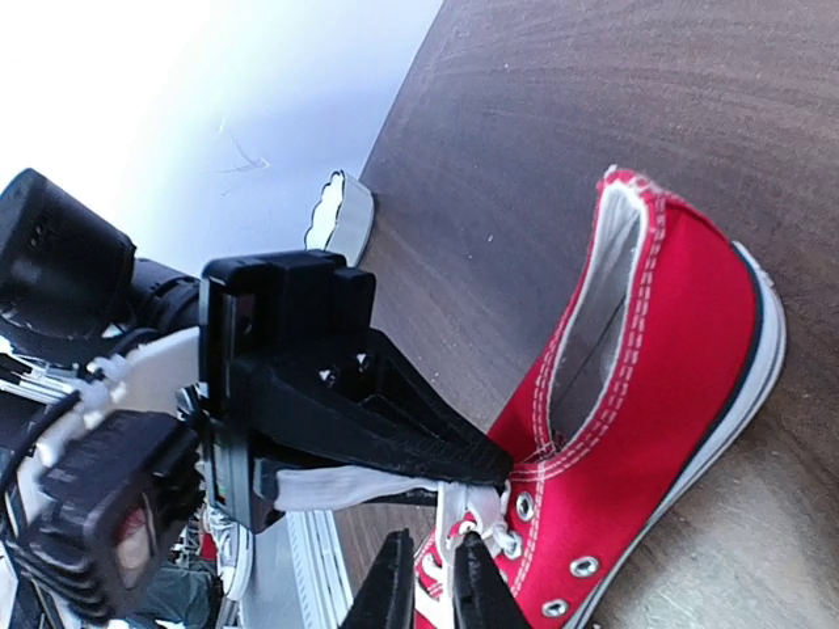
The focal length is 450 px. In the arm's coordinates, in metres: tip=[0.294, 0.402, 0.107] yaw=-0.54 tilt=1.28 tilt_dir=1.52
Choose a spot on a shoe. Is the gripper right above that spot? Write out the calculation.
Shoe: pixel (660, 363)
Where the gripper would land: (567, 546)
Gap right in the picture ≈ 0.045 m
Gap up in the picture ≈ 0.038 m
Picture right, in the arm's axes = (cos(yaw), sin(yaw)) = (cos(-0.54), sin(-0.54)) = (0.858, -0.514)
Picture up, in the arm's axes = (-sin(yaw), cos(yaw)) = (0.514, 0.858)
Move = gap right × picture right + gap up × picture up = 0.045 × (0.858, -0.514) + 0.038 × (0.514, 0.858) = (0.058, 0.009) m
Target = tip + move = (0.294, 0.402) + (0.058, 0.009) = (0.352, 0.411) m
Distance to move = √(0.058² + 0.009²) = 0.059 m
Lined up (within 0.02 m)? 0.059 ≥ 0.02, so no
